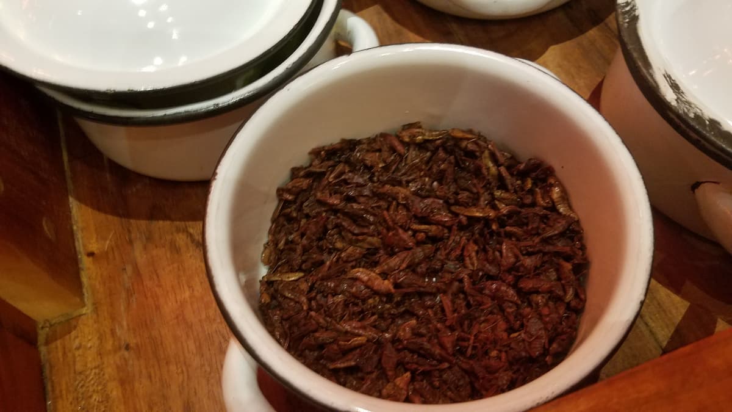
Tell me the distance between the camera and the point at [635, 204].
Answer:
Depth: 10.2 inches.
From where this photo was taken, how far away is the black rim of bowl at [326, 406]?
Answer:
Somewhere near 9.0 inches.
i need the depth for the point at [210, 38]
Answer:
The depth is 11.4 inches.
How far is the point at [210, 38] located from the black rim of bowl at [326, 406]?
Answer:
Estimated: 6.0 inches.
